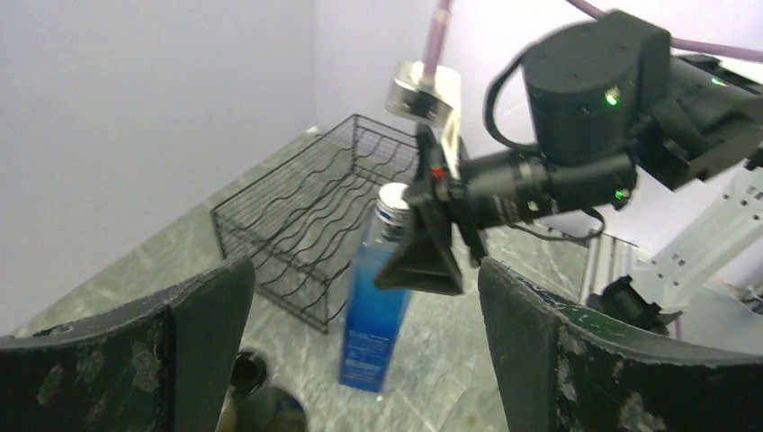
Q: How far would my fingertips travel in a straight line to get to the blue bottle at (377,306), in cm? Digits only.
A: 23.4
